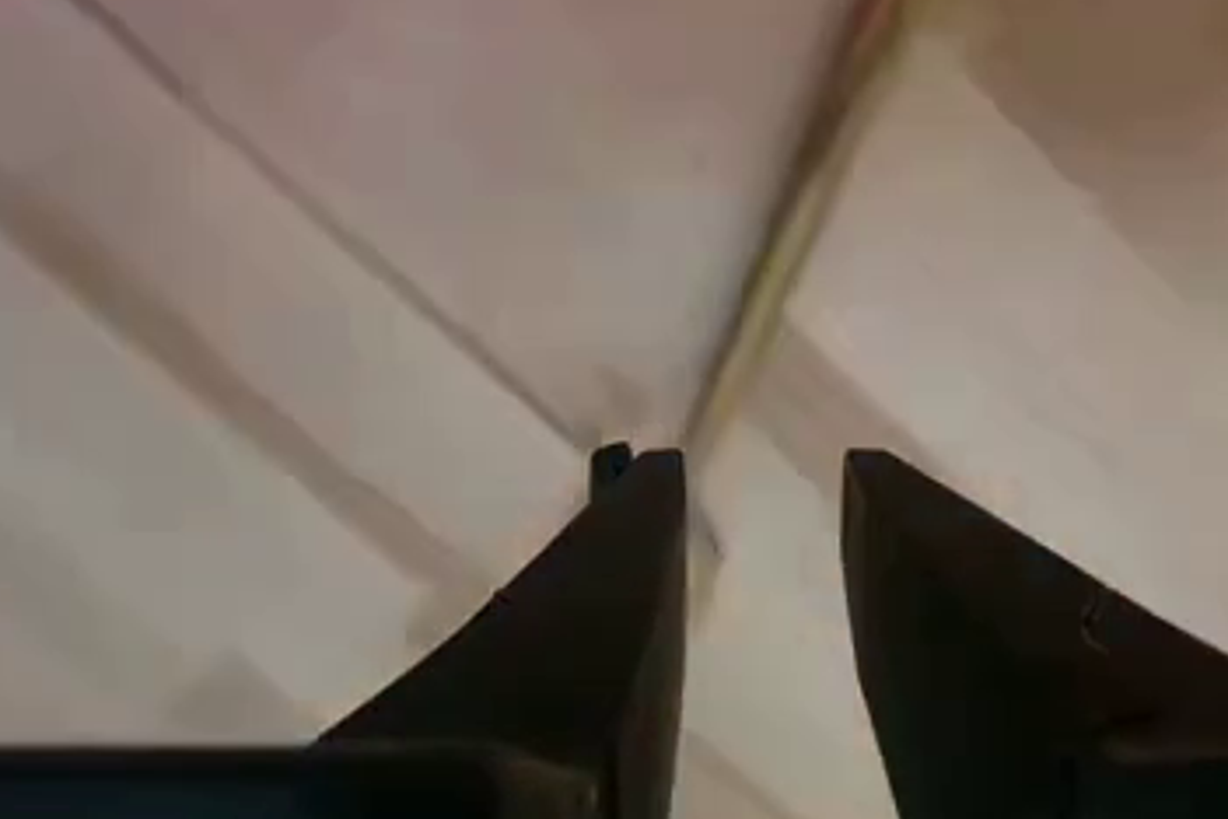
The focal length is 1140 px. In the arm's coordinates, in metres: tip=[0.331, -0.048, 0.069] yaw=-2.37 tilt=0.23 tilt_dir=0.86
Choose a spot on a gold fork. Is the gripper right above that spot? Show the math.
Gold fork: at (844, 78)
Where the gripper would land: (855, 267)
Error right in the picture ≈ -0.003 m
Error up in the picture ≈ 0.029 m
Picture right, in the arm's axes = (cos(yaw), sin(yaw)) = (cos(-2.37), sin(-2.37)) = (-0.717, -0.697)
Picture up, in the arm's axes = (-sin(yaw), cos(yaw)) = (0.697, -0.717)
Move = error right × picture right + error up × picture up = -0.003 × (-0.717, -0.697) + 0.029 × (0.697, -0.717) = (0.022, -0.019) m
Goal = tip + move = (0.331, -0.048) + (0.022, -0.019) = (0.353, -0.067) m
Distance to move = √(0.022² + (-0.019)²) = 0.029 m
Lined up (within 0.02 m)? 0.029 ≥ 0.02, so no
